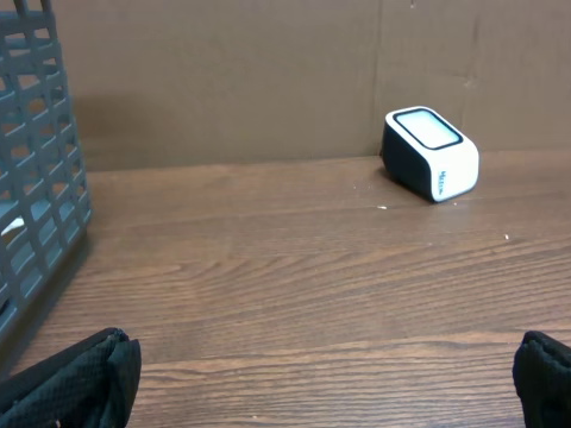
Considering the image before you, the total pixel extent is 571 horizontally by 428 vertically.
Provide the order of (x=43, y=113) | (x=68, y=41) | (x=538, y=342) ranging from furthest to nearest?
(x=68, y=41) > (x=43, y=113) > (x=538, y=342)

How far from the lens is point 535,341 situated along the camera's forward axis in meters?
0.082

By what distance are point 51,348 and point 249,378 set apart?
0.164m

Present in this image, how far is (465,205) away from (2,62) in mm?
471

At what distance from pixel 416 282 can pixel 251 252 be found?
0.172 m

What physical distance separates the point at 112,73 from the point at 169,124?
0.331 ft

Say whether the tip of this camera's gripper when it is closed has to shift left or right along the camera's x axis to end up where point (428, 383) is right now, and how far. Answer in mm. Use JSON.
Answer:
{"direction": "right", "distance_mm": 96}

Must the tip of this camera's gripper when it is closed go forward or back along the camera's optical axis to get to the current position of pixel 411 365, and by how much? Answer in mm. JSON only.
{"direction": "forward", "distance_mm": 187}

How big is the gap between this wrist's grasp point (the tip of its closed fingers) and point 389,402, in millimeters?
200

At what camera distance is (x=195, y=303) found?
355 mm

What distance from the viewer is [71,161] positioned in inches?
14.53

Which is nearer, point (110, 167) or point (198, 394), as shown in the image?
point (198, 394)

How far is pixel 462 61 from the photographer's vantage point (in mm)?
556

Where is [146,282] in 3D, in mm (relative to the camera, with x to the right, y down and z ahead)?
(-133, 66, 385)

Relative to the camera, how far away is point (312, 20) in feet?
1.737

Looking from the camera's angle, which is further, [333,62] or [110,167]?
[110,167]

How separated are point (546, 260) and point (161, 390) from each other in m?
0.373

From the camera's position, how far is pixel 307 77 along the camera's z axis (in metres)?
0.570

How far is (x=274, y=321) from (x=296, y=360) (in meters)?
0.045

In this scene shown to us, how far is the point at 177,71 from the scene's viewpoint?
0.566 m

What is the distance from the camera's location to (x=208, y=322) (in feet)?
1.095

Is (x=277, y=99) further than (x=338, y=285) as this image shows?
Yes

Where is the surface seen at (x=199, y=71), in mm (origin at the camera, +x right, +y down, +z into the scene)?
(-122, -204, 566)

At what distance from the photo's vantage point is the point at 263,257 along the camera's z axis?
40.9 centimetres

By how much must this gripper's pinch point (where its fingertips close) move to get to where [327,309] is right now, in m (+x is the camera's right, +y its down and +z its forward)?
(0.031, 0.050, 0.243)

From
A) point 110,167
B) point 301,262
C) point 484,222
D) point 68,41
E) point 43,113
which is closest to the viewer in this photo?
point 43,113

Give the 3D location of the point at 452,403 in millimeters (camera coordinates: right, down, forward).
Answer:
(114, 129, 253)
